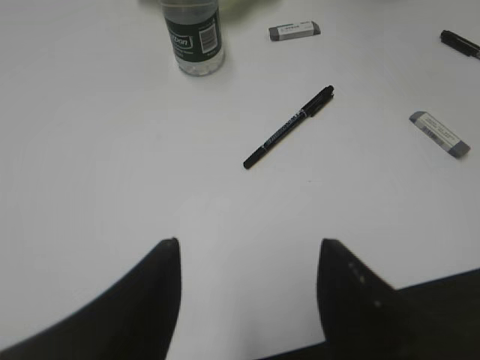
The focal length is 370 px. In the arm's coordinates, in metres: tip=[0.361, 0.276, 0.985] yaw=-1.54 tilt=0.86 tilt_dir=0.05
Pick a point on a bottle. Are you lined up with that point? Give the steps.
Bottle: pixel (193, 38)
Where the gripper would land if lowered vertically: (247, 330)
Error right in the image: about -0.058 m
Error up in the image: about 0.274 m
Image right, in the arm's axes = (cos(yaw), sin(yaw)) = (cos(-1.54), sin(-1.54)) = (0.031, -1.000)
Image up, in the arm's axes = (-sin(yaw), cos(yaw)) = (1.000, 0.031)
Move = error right * image right + error up * image up = -0.058 * (0.031, -1.000) + 0.274 * (1.000, 0.031) = (0.272, 0.066) m
Goal = tip + move = (0.361, 0.276) + (0.272, 0.066) = (0.633, 0.342) m
Distance to move = sqrt(0.272^2 + 0.066^2) = 0.280 m
Lined up (within 0.02 m)? 0.280 >= 0.02, so no
